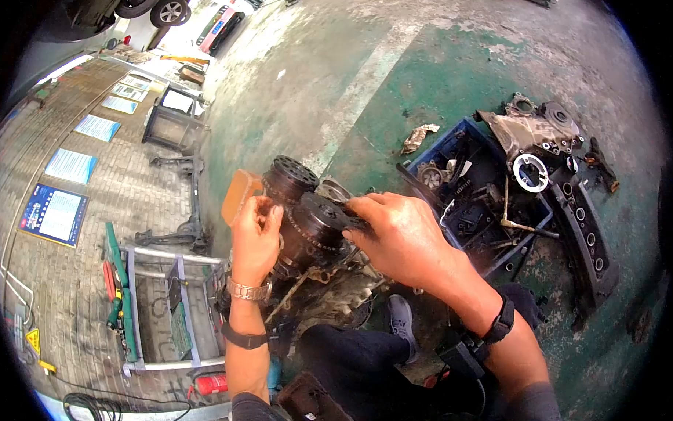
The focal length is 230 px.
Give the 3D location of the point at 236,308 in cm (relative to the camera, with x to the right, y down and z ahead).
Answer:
(-13.7, 13.5, 26.8)

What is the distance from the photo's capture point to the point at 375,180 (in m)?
0.904

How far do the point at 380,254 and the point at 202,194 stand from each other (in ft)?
7.926

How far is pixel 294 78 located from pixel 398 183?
50.14 inches

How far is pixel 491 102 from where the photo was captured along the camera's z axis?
0.648m

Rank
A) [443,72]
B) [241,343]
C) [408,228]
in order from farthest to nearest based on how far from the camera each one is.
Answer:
[443,72] → [241,343] → [408,228]

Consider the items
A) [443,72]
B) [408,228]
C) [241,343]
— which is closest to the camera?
[408,228]

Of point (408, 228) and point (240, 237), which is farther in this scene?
point (240, 237)

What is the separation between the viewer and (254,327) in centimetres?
27.5

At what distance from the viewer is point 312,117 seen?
4.095ft

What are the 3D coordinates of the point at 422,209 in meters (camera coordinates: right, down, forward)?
(0.088, -0.002, 0.219)

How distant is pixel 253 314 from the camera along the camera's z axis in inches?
10.96

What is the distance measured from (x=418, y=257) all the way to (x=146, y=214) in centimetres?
221.1

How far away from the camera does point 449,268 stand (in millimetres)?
194

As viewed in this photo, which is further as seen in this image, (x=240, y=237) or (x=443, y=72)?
(x=443, y=72)

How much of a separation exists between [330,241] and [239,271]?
12.6 centimetres

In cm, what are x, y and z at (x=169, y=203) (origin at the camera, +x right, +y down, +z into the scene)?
(-172.1, -8.5, 186.8)

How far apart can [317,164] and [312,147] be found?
130 millimetres

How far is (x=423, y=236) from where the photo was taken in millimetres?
201

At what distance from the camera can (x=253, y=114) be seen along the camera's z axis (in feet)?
5.751

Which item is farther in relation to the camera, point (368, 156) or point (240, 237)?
point (368, 156)

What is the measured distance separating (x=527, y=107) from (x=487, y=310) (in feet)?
2.571

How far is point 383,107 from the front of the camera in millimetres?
957
